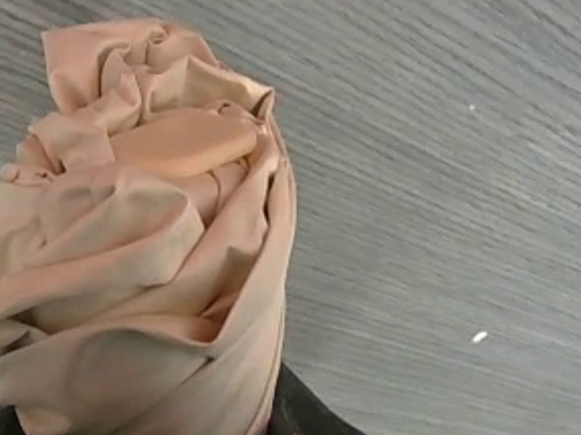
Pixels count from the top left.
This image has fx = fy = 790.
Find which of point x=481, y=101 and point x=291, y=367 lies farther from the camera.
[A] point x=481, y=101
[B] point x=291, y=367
[B]
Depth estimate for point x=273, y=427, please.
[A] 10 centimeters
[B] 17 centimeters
[A]
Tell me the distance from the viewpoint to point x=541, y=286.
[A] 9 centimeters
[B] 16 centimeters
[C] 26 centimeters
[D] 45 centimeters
[C]
